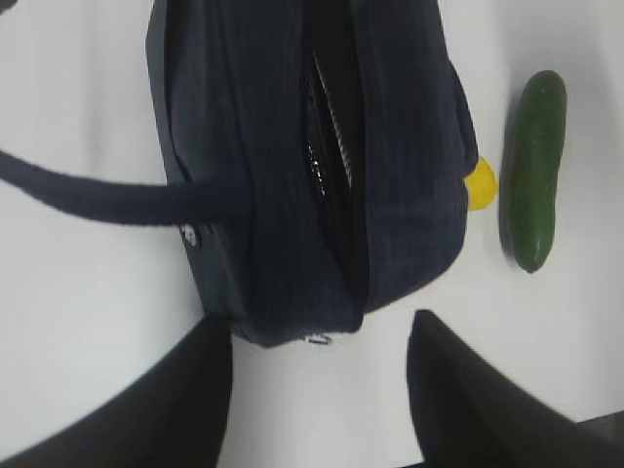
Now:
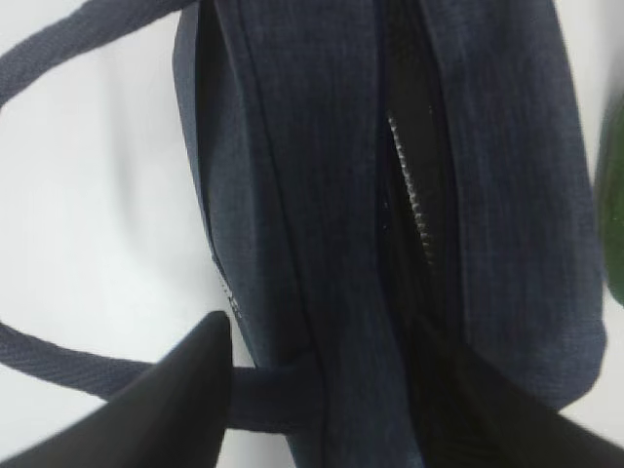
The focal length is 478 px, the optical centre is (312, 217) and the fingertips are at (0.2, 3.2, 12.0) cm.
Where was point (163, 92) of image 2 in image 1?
[135, 70]
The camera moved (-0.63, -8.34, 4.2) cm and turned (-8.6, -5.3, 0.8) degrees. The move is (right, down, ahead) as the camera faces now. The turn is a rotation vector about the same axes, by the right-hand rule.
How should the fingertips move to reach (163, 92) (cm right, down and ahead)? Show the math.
Same point in image 1: (135, 70)
Lens distortion: small
Without the rotation = (135, 70) rotated by (8.6, 5.3, -0.8) degrees = (172, -5)
Disparity in y = -5 − 92 = -97 px
Pixels from centre = -5 − 217 = -222 px
Depth = (focal length × move down − pixels from centre × move ahead) ÷ disparity = (478 × (-8.34) − (-222) × 4.2) ÷ (-97) = (-3986.52 − (-932.4)) ÷ (-97) = -3054.12 ÷ (-97) = 31.5 cm
Right of the camera = (x − centre x) × depth ÷ focal length = (163 − 312) × 31.5 ÷ 478 = -9.8 cm
Down from the camera = (y − centre y) × depth ÷ focal length = (92 − 217) × 31.5 ÷ 478 = -8.2 cm
From the fingertips = (right, down, depth) − fingertips = (-9.8, -8.2, 31.5) − (0.2, 3.2, 12.0) = (-10.0, -11.4, 19.5) cm
Is that point where the fingertips would close? no
